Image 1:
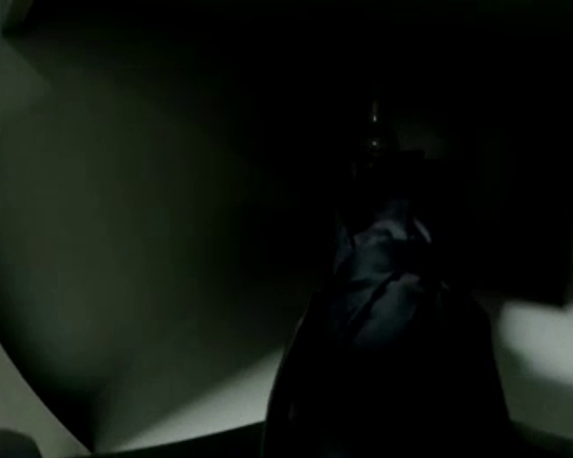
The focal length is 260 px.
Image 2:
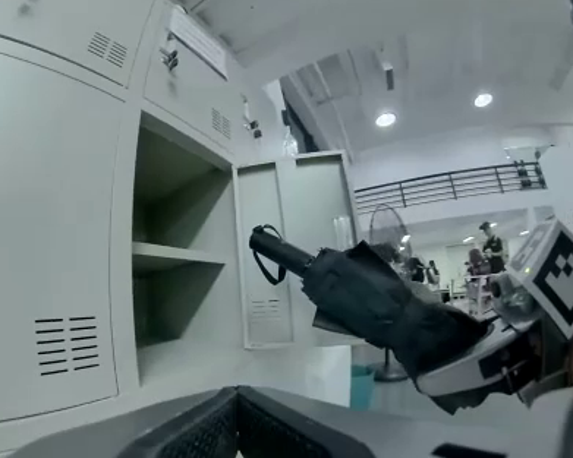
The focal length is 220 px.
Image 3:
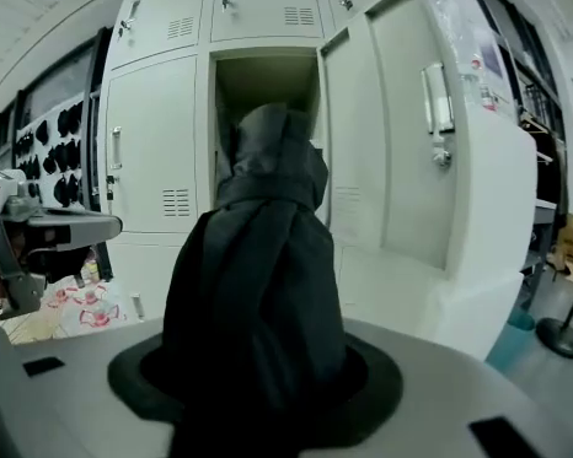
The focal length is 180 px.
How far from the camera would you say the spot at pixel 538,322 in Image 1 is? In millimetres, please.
About 134 mm.

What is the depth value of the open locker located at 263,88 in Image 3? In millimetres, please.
About 521 mm.

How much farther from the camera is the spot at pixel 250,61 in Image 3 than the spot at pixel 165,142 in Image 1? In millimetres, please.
184 mm.

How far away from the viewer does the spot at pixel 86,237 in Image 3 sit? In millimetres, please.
About 126 mm.

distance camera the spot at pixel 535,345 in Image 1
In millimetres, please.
About 116 mm.

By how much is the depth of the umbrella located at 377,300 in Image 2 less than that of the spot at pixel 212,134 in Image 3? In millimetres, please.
149 mm.

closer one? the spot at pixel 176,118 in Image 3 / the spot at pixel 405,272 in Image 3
The spot at pixel 176,118 in Image 3.

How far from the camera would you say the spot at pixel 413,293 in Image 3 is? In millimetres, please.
About 453 mm.

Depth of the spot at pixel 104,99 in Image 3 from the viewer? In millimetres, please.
About 279 mm.

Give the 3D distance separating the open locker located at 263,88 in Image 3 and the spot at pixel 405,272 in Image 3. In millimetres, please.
About 687 mm.

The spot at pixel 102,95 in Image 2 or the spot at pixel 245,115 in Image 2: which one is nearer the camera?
The spot at pixel 102,95 in Image 2.

